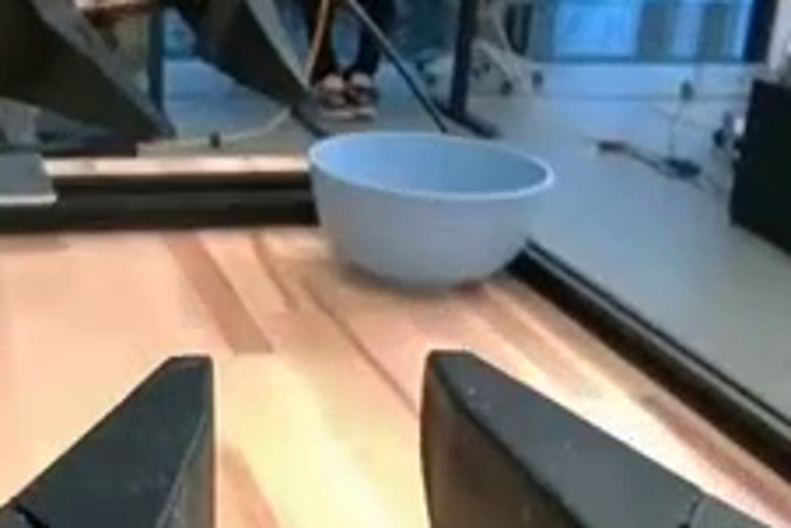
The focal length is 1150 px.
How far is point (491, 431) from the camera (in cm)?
9.3
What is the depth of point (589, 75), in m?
5.330
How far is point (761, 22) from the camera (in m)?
5.276
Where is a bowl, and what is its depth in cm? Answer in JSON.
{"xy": [428, 197], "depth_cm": 64.2}
